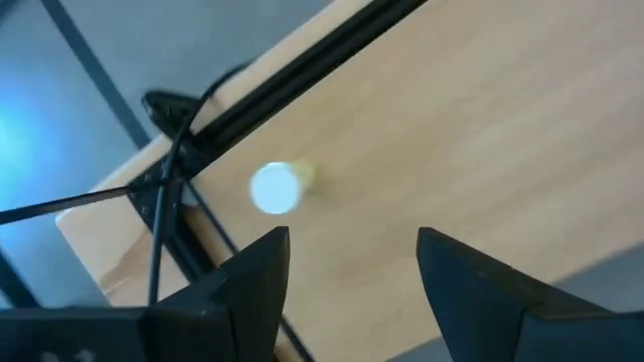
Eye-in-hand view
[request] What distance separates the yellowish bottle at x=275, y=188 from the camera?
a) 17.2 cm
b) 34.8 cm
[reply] a
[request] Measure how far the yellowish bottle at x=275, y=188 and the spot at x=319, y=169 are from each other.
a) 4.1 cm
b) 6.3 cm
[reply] b
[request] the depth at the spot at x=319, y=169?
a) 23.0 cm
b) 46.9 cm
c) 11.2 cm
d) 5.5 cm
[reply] a
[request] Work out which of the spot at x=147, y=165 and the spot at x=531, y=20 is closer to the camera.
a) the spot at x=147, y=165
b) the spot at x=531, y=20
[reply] b
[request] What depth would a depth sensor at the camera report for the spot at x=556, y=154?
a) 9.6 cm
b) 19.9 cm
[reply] b
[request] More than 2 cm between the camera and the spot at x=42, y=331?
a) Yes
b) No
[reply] a
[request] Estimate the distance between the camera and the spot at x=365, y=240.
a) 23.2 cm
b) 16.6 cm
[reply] a
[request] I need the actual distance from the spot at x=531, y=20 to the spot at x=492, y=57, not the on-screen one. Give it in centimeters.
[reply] 2.9 cm
